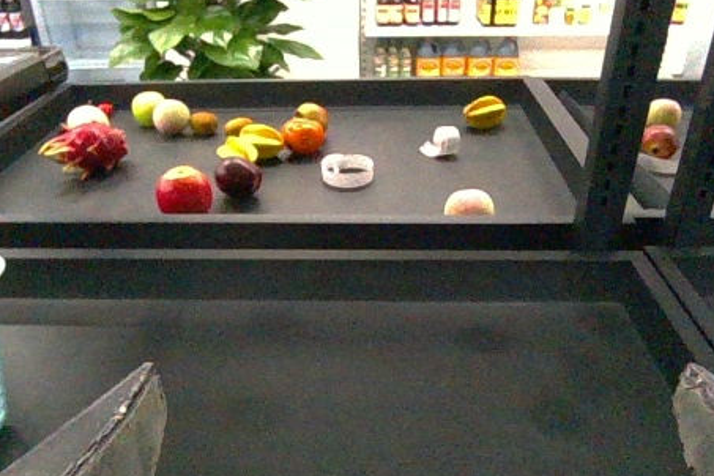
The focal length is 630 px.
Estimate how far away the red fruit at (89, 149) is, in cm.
123.4
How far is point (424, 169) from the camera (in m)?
1.228
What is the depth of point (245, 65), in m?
2.390
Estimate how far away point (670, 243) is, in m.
0.881
